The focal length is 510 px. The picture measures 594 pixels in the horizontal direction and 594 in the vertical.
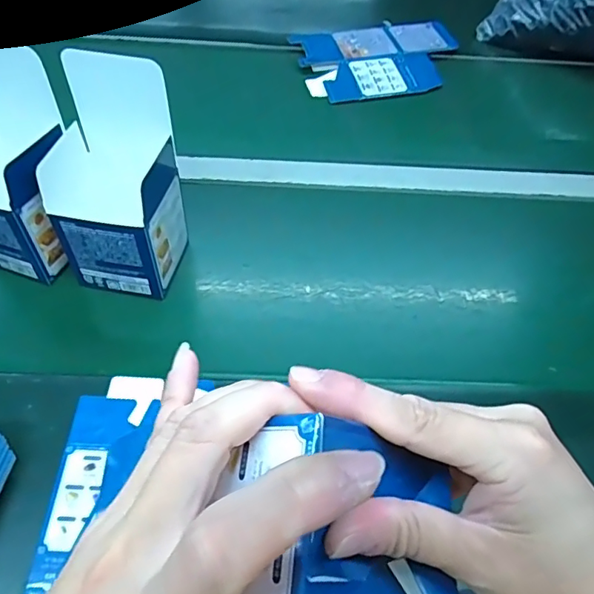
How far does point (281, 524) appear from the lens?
11.0cm

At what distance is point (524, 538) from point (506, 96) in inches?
29.60

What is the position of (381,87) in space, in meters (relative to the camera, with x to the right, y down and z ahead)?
(0.111, -0.276, 0.670)

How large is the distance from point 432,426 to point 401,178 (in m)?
0.453

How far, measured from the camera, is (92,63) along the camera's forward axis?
385 millimetres

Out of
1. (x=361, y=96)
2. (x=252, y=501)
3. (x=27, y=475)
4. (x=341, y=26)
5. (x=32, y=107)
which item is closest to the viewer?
(x=252, y=501)

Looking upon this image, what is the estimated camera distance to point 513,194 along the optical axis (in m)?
0.569

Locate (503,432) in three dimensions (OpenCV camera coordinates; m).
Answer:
(0.068, 0.045, 0.168)

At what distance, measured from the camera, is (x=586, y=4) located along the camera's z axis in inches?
26.24

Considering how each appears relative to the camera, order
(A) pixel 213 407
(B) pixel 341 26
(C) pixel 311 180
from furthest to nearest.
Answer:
1. (B) pixel 341 26
2. (C) pixel 311 180
3. (A) pixel 213 407

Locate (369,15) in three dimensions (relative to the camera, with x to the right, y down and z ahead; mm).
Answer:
(111, -427, 772)

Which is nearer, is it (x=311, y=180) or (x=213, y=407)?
(x=213, y=407)

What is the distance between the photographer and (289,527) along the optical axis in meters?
0.110

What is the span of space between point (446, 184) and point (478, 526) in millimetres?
466

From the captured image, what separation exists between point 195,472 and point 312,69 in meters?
0.657

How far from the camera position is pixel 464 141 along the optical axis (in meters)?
0.625

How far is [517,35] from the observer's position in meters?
0.720

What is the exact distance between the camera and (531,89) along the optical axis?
0.754 metres

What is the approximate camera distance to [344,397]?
0.558 ft

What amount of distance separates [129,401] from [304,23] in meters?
0.615

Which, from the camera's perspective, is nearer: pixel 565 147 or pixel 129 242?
pixel 129 242

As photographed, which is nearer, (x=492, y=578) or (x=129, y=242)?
(x=492, y=578)

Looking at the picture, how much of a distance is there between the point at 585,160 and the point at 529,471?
2.476 ft
